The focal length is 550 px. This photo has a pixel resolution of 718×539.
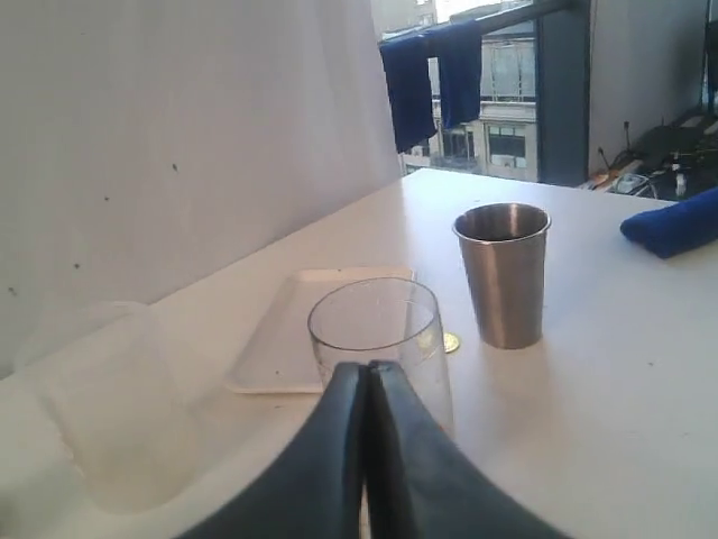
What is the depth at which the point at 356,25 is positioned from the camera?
92.3 cm

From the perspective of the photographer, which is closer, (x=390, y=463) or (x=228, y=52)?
(x=390, y=463)

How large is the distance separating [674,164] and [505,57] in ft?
2.875

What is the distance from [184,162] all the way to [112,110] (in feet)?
0.370

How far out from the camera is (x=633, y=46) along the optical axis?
253.0 cm

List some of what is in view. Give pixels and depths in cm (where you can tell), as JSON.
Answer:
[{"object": "window", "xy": [505, 112]}, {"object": "blue cloth", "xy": [673, 220], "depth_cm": 63.4}, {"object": "measuring cup", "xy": [381, 326]}]

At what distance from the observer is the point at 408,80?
166.1cm

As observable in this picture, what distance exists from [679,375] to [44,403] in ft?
1.591

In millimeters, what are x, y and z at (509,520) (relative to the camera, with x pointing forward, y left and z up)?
(63, -17, -31)

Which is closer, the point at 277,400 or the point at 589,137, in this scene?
the point at 277,400

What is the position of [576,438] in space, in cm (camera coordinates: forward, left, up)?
(41.7, -16.4, -14.4)

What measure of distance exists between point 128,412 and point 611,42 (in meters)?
2.527

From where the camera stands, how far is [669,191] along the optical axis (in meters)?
2.210

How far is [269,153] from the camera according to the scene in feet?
2.815

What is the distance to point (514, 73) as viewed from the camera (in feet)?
8.100

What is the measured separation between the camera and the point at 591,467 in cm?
39.2

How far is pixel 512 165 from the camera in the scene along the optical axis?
2626 millimetres

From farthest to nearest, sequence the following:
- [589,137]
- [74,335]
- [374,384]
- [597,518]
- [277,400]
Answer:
1. [589,137]
2. [277,400]
3. [74,335]
4. [597,518]
5. [374,384]
